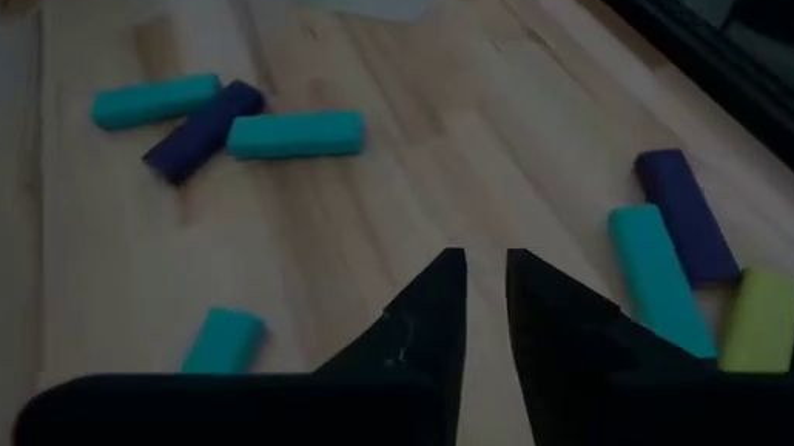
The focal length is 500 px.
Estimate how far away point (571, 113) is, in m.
0.302
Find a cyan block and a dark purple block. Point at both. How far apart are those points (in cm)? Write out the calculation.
Cyan block: pixel (133, 105), depth ≈ 30.7 cm
Dark purple block: pixel (191, 144), depth ≈ 28.6 cm
Difference in the image plane ≈ 5.4 cm
Depth difference = 30.7 - 28.6 = 2.1 cm
Straight-line distance = sqrt(difference in the image plane^2 + depth difference^2) = sqrt(5.4^2 + 2.1^2) = 5.8 cm
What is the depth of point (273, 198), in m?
0.277
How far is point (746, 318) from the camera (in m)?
0.212
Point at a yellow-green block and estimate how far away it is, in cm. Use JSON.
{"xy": [760, 334], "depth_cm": 20.8}
